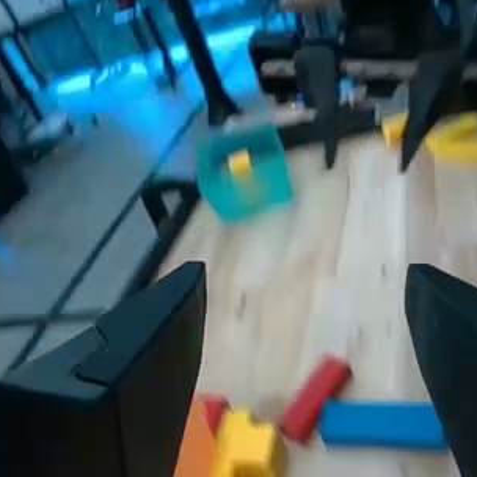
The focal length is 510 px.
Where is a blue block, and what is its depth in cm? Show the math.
Location: (386, 424)
Edge pixels: (382, 445), (383, 403)
Apparent span = √((383 - 382)² + (445 - 403)²) = 42 px
Actual span ≈ 3.0 cm
Distance from the camera = focal length × actual span / apparent span = 510 × 3.0 / 42 = 36.4 cm
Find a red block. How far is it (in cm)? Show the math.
Location: (330, 377)
Edge pixels: (288, 436), (341, 360)
Apparent span = √((341 - 288)² + (436 - 360)²) = 93 px
Actual span ≈ 7.6 cm
Distance from the camera = focal length × actual span / apparent span = 510 × 7.6 / 93 = 41.7 cm
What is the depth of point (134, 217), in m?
2.938
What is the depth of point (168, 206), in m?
0.833
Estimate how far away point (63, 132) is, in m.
4.626
